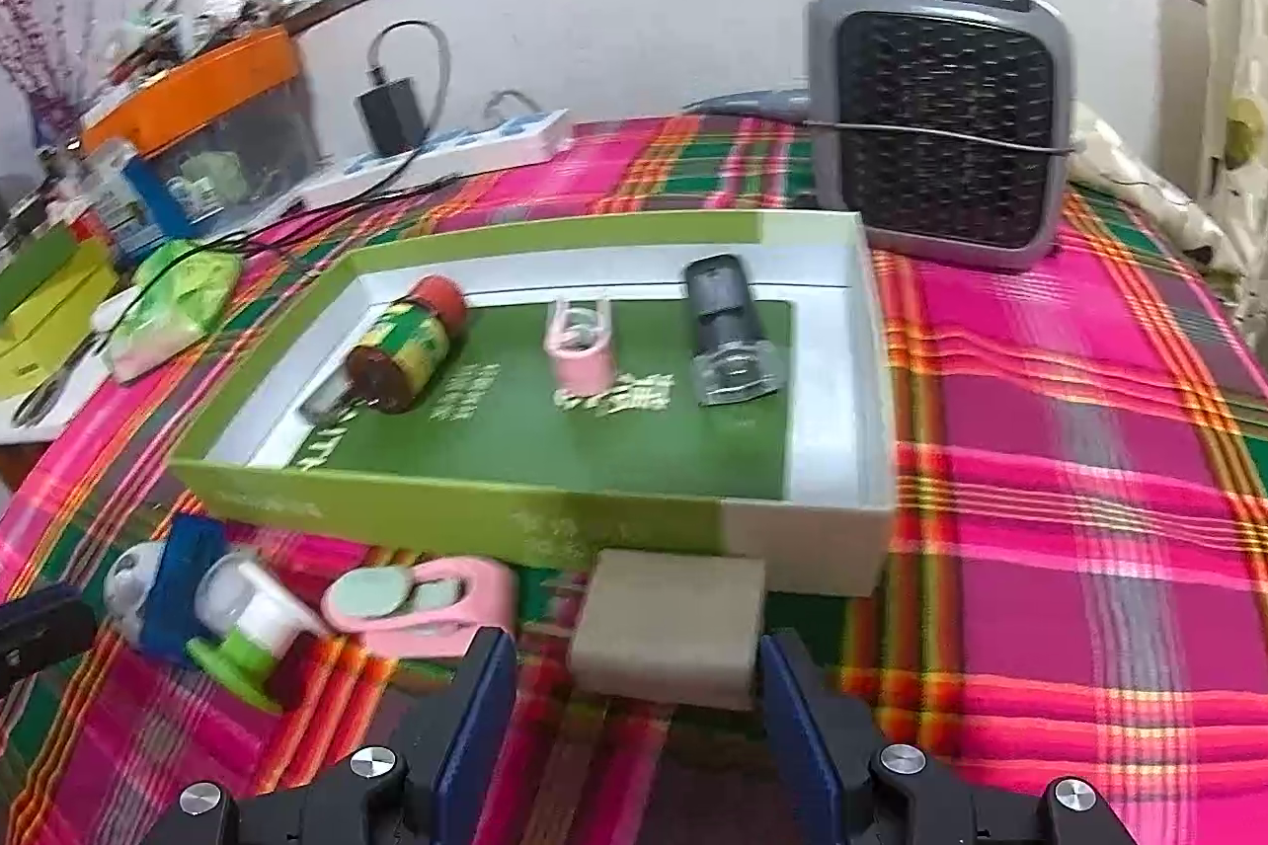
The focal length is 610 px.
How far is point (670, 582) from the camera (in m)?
0.13
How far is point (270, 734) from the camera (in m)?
0.14
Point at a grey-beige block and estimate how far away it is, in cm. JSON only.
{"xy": [671, 633], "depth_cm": 12.6}
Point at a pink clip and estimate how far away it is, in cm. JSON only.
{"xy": [581, 341], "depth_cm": 20.9}
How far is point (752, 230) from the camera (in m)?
0.22
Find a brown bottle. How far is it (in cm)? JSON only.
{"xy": [403, 341], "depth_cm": 20.8}
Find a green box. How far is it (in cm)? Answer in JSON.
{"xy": [456, 508], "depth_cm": 15.1}
